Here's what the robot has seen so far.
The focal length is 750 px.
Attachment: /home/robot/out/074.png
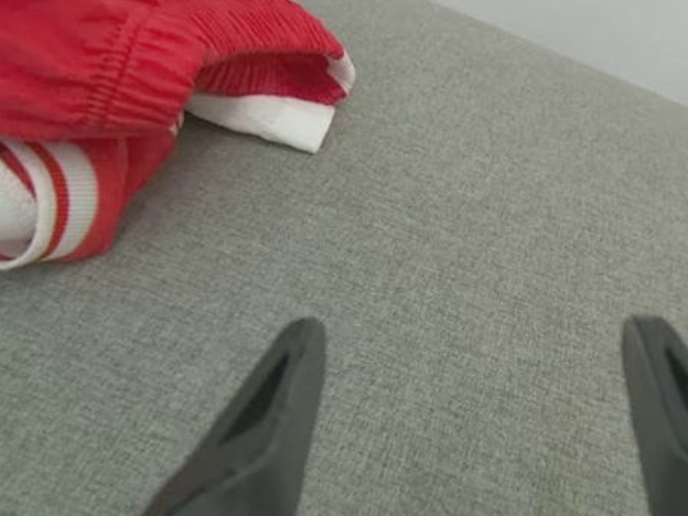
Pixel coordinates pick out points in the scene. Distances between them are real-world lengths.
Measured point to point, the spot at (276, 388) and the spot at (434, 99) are 22.7 cm apart.
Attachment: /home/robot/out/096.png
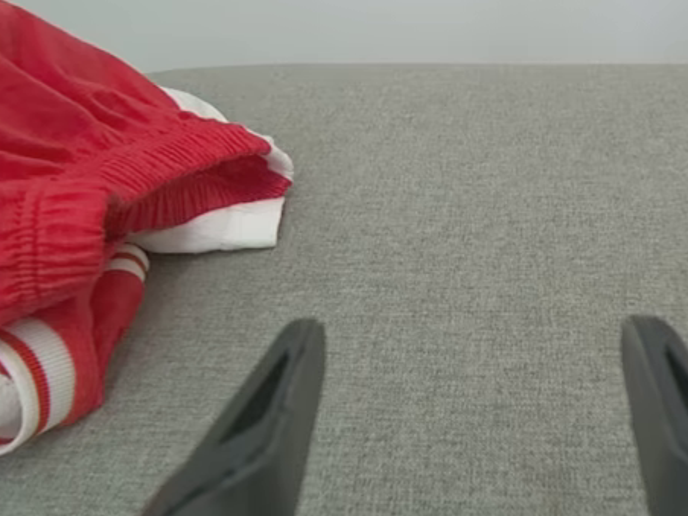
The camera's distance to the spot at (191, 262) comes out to 26.6 cm.
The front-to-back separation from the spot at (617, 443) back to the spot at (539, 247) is 6.5 cm.
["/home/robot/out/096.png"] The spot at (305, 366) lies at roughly 9.7 cm from the camera.
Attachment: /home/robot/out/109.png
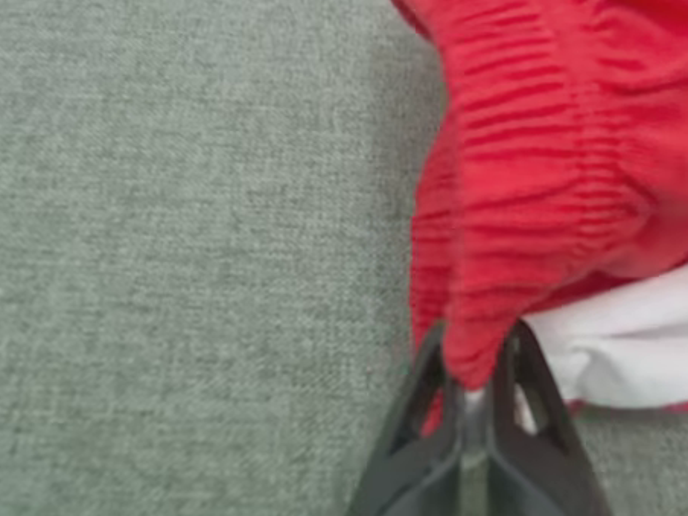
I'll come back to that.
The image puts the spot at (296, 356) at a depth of 11.3 cm.
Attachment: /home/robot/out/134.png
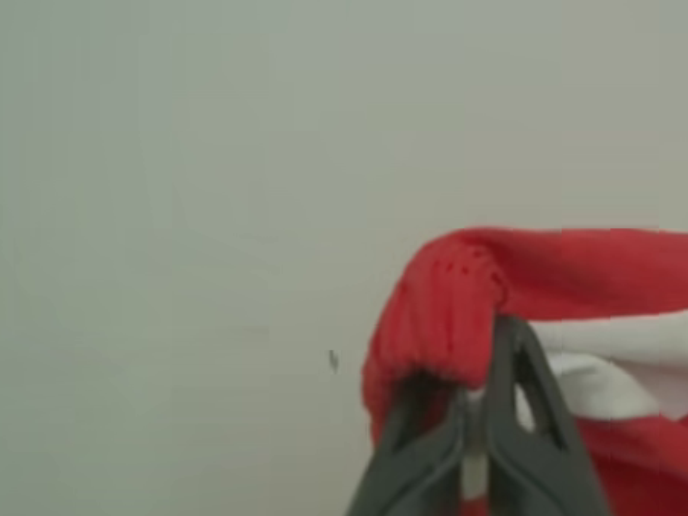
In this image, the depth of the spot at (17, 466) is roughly 27.7 cm.
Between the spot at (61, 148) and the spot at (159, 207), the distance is 3.6 cm.
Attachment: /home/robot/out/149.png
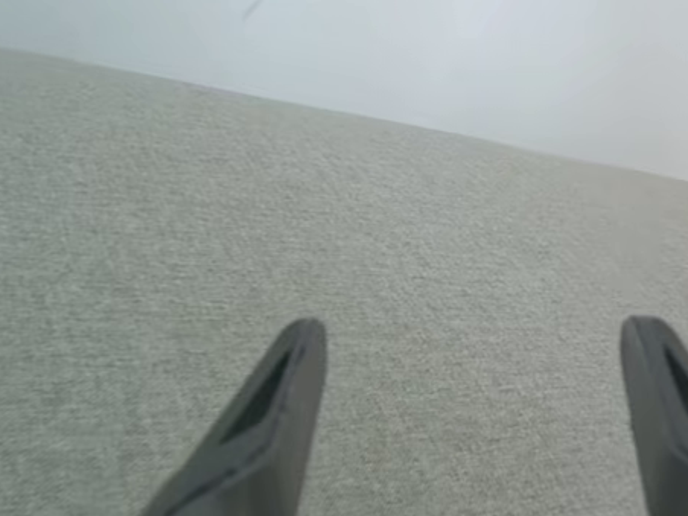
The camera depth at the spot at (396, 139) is 39.9 cm.
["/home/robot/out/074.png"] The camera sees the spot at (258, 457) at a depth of 8.2 cm.
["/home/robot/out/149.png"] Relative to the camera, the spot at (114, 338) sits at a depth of 19.1 cm.
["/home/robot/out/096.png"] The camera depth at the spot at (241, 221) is 26.6 cm.
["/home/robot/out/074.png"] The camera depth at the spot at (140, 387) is 18.0 cm.
